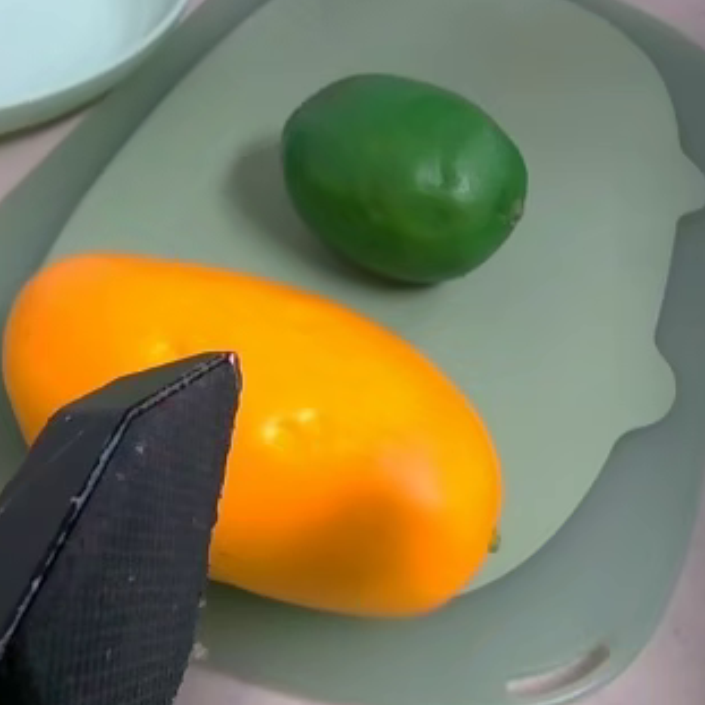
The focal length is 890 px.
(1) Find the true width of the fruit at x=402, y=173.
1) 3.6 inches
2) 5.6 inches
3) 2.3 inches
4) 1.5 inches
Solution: 3)
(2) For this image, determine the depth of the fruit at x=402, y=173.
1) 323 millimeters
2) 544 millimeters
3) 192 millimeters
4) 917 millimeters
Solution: 3)
